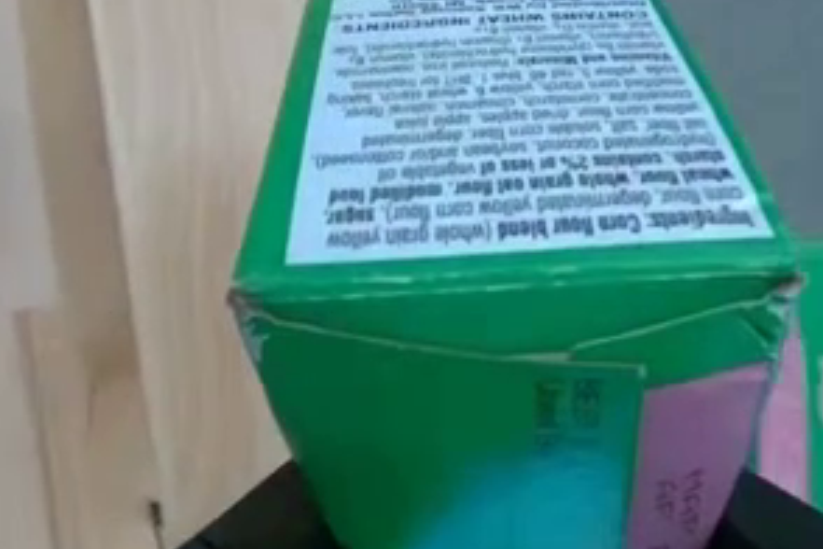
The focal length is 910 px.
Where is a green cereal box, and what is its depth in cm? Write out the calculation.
Pixel: (510, 222)
Edge pixels: (245, 243), (769, 385)
Apparent size = sqrt((769 - 245)^2 + (385 - 243)^2) = 543 px
True size: about 4.1 cm
Depth = focal length * true size / apparent size = 910 * 4.1 / 543 = 6.9 cm
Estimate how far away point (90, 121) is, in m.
0.418
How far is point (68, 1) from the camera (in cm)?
41.6
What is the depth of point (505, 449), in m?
0.072
